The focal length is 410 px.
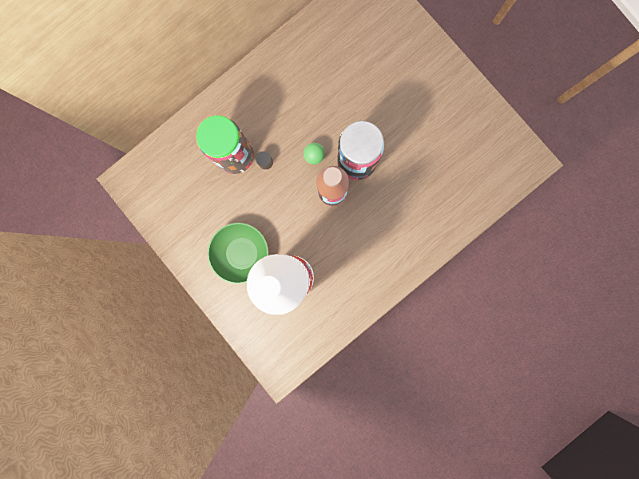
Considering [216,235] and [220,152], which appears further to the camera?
[216,235]

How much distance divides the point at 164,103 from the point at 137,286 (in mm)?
530

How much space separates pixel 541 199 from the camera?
1517mm

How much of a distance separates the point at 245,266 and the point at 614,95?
1.53 meters

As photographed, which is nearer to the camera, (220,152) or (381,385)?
(220,152)

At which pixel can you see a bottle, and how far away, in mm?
[279,283], 536 mm

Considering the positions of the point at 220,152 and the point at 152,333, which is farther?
the point at 152,333

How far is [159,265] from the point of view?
1.40 m

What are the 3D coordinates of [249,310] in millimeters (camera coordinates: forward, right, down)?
(838, -141, 145)

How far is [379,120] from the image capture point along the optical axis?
2.784 ft

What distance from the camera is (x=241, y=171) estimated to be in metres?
0.84

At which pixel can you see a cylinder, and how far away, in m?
(264, 160), 0.819 m

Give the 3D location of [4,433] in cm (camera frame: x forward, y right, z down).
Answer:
(52.7, -40.1, 24.6)

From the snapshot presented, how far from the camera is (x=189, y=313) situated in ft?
4.36

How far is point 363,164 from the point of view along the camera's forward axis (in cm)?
71.2

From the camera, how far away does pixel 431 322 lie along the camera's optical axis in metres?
1.51

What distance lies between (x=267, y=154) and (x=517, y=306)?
3.750 ft

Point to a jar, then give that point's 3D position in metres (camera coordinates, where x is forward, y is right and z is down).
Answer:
(224,144), at (0.714, -0.163, -0.163)

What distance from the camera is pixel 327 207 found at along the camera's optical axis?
2.766 ft

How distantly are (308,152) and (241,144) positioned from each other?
0.14 meters
